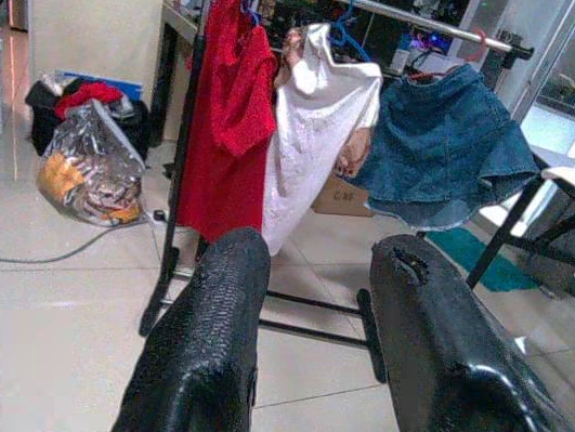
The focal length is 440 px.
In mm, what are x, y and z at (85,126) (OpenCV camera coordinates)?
(-659, -293, 1433)

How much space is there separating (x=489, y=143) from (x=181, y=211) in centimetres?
74.6

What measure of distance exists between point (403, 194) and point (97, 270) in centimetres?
85.4

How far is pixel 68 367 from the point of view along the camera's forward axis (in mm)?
959

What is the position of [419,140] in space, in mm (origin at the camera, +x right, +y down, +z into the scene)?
(318, -182, 1065)

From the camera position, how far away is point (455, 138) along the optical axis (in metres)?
1.02

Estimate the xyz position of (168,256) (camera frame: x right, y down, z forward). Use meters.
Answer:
(-0.321, 0.109, 1.191)

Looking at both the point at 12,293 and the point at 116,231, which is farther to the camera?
the point at 116,231

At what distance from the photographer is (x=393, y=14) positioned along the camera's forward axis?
96.7 cm

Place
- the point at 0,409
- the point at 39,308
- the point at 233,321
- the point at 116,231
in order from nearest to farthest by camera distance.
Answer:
the point at 233,321
the point at 0,409
the point at 39,308
the point at 116,231

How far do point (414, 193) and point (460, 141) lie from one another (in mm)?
163

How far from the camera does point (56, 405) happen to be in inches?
34.92

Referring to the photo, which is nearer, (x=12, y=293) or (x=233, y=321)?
(x=233, y=321)

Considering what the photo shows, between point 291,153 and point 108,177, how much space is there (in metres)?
0.67

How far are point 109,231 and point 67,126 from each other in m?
0.38

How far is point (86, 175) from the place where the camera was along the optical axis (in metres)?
1.37

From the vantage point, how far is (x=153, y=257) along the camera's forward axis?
1346mm

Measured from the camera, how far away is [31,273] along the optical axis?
1.15 metres

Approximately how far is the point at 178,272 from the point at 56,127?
2.528 ft

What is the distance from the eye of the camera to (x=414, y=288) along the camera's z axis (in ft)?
0.26

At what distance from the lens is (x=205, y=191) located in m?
1.06

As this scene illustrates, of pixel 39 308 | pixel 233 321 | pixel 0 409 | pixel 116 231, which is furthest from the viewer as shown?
pixel 116 231
